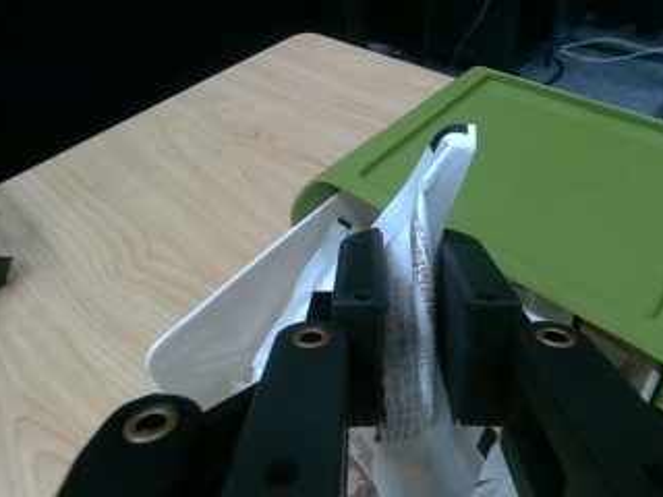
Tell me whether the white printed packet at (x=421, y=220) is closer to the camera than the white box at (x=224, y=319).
Yes.
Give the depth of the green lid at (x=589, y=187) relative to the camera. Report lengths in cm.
About 17.0 centimetres.
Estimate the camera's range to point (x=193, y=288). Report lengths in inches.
About 12.8 inches.
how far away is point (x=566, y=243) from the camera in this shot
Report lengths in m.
About 0.151 metres.
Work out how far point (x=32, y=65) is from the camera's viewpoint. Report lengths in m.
About 0.776 metres.
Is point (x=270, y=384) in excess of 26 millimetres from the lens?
Yes.
